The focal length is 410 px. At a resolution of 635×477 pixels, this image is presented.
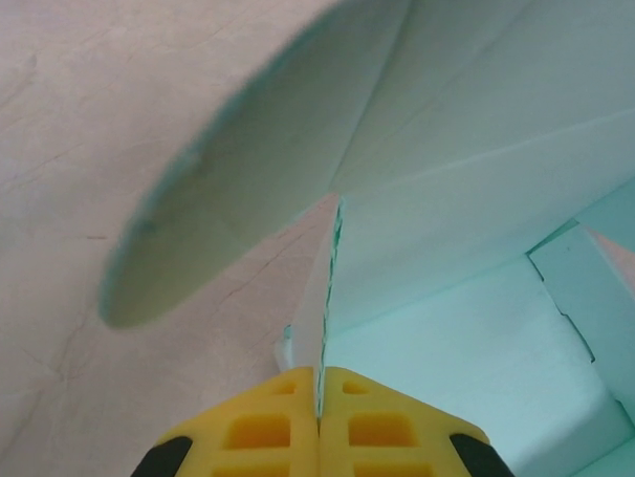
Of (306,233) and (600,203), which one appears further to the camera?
(306,233)

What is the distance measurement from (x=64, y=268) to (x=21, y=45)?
0.161 meters

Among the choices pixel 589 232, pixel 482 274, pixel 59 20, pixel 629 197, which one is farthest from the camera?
pixel 59 20

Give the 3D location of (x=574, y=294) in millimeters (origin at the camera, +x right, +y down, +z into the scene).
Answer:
(130, 28, 207)

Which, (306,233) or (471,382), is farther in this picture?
(306,233)

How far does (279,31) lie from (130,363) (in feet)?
0.759

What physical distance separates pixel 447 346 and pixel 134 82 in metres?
0.239

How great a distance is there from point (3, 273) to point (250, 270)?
11.9 cm

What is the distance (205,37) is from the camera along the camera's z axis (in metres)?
0.276

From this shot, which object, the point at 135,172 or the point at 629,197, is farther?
the point at 135,172

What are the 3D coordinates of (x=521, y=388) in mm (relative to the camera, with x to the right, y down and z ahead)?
(99, 73, 200)

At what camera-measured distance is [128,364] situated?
186 mm

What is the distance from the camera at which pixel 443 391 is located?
19.4 centimetres

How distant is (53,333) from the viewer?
0.187 m

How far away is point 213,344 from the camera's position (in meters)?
0.193

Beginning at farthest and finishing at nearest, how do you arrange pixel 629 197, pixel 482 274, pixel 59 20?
pixel 59 20 → pixel 482 274 → pixel 629 197

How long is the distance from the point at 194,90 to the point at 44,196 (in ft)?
0.346

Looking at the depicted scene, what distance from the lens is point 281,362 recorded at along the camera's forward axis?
19.2 centimetres

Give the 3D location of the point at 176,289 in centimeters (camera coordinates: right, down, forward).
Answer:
(-6.9, 2.5, 20.2)

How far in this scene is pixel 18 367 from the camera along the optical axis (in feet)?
0.591

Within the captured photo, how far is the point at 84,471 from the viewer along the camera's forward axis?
16.7cm

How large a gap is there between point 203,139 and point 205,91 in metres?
0.038

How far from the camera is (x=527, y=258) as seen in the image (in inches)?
8.90
